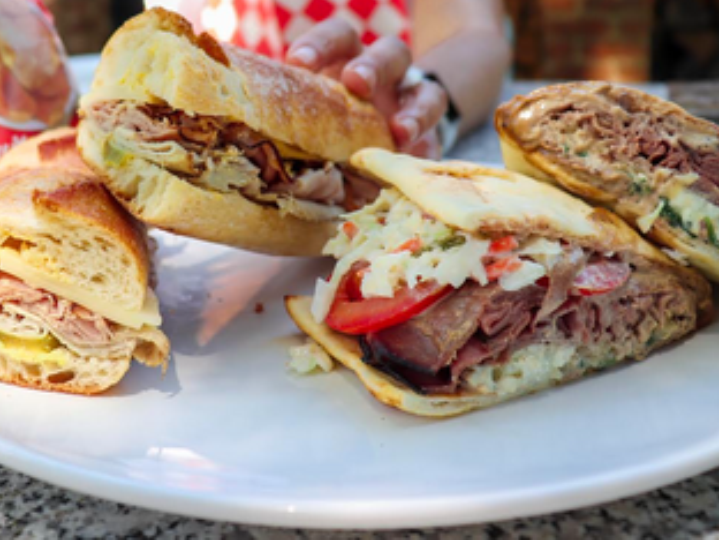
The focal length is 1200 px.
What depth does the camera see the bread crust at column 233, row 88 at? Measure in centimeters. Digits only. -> 42.2
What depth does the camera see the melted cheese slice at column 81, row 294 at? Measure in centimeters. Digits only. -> 37.9
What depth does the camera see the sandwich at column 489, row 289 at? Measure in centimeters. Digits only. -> 37.0
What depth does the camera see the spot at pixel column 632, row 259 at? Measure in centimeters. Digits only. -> 39.0
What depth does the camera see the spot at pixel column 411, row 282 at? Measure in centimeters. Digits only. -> 37.1
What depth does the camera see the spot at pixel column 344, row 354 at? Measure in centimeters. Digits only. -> 37.3
